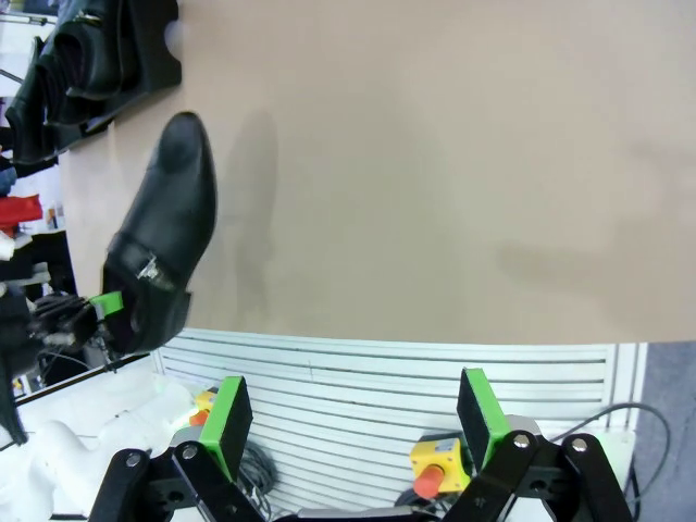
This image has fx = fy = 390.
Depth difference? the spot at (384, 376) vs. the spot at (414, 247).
0.210 metres.

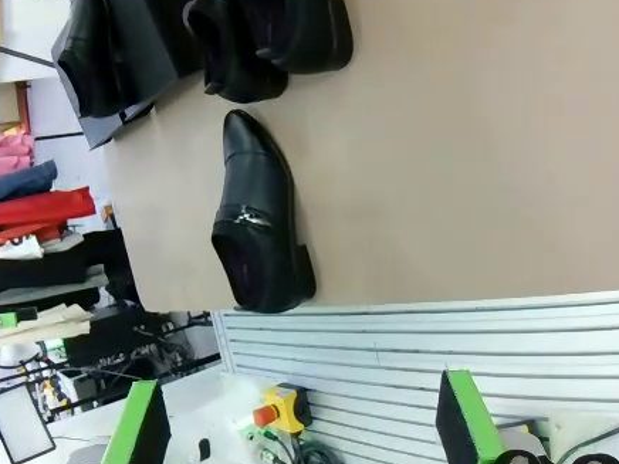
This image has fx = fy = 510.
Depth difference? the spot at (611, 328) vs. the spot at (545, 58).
0.121 metres.

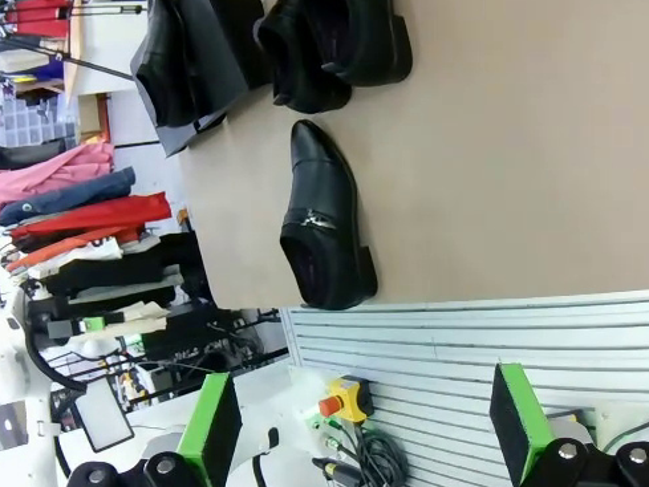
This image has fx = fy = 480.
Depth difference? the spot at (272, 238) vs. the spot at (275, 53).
0.274 metres.

